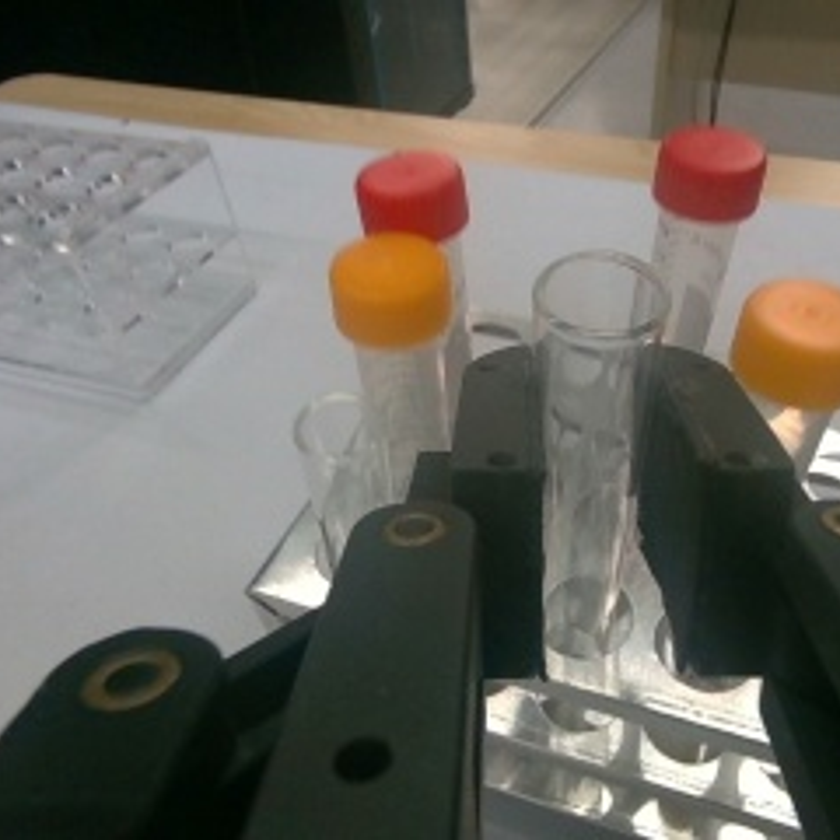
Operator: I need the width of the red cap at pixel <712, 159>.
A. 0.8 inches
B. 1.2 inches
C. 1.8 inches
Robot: A. 0.8 inches
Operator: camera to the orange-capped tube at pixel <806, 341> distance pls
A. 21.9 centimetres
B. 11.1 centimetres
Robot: B. 11.1 centimetres
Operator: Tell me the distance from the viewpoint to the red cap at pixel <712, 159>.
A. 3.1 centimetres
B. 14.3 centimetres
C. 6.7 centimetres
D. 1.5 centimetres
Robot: B. 14.3 centimetres
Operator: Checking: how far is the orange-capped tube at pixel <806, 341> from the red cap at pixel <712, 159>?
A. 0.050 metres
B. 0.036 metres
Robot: A. 0.050 metres
